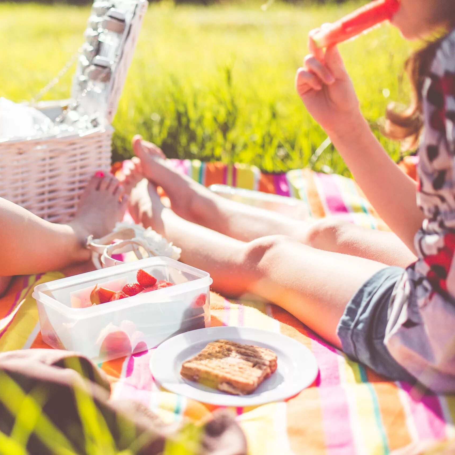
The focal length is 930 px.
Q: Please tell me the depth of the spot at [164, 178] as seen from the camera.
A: Around 1.7 m
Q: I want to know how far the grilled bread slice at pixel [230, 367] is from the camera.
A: Around 1.1 m
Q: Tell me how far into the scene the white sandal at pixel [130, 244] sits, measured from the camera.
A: Around 1.5 m
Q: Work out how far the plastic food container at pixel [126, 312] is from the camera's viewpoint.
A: Around 1.2 m
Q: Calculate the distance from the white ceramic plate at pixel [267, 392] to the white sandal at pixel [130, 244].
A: Around 0.4 m
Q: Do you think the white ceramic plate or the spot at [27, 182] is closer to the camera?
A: The white ceramic plate
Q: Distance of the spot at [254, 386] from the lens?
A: Around 1.1 m
